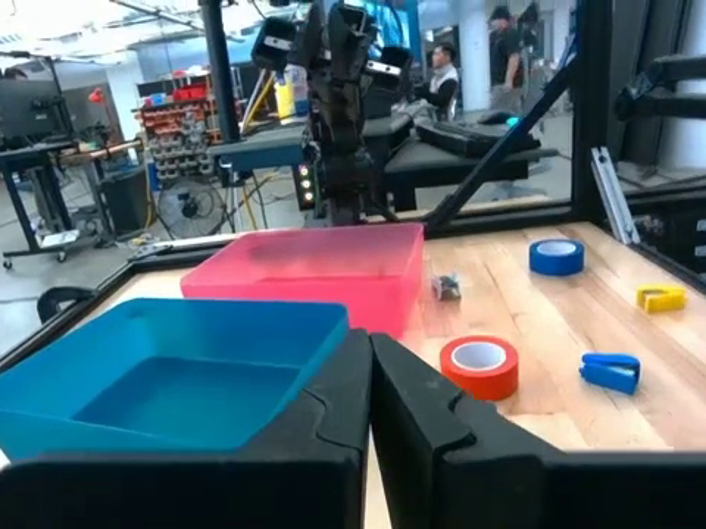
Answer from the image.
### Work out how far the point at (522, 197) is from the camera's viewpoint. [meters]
Roughly 0.868 meters from the viewpoint.

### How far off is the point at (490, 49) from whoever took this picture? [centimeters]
Depth: 350.2 centimeters.

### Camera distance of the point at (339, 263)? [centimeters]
It's 66.0 centimeters away.

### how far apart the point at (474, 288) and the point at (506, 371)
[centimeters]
About 20.9 centimeters, straight-line.

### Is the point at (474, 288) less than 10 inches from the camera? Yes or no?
no

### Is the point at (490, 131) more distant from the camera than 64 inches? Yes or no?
no

